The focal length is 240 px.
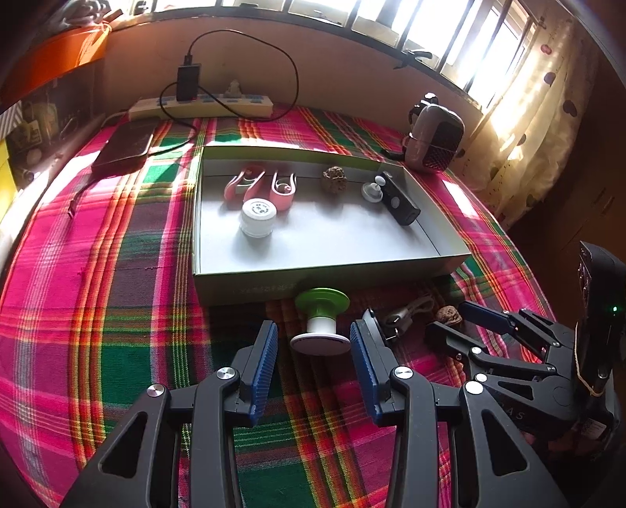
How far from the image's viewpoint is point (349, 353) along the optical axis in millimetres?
148

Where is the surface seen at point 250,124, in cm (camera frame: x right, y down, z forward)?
(-9.8, -22.0, 32.2)

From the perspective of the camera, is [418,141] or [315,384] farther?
[418,141]

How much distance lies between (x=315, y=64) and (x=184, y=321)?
0.535 meters

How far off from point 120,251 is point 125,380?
9.7cm

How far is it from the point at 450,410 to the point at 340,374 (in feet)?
0.276

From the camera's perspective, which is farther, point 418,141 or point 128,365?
point 418,141

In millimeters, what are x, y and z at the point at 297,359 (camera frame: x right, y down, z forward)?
(-9, 56, 137)

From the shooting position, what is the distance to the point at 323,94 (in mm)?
447

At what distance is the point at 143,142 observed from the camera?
0.209 m

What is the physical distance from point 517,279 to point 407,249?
9.67 inches

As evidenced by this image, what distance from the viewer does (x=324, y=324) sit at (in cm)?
12.9

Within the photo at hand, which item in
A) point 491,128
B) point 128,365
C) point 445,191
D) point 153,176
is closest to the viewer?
point 128,365

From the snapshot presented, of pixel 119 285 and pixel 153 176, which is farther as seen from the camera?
pixel 153 176

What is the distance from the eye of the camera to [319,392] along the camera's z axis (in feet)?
0.419

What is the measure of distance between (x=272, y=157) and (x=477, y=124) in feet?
2.546

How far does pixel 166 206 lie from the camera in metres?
0.180

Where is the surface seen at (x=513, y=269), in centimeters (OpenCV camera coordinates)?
(33.0, 0.6, 29.6)

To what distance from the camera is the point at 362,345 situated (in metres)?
0.098

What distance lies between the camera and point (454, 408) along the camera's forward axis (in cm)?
6.1

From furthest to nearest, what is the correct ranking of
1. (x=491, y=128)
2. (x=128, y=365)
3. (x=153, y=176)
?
(x=491, y=128) > (x=153, y=176) > (x=128, y=365)

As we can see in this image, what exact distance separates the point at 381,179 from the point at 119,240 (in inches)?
10.03

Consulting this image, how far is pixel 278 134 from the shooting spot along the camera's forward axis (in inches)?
12.63
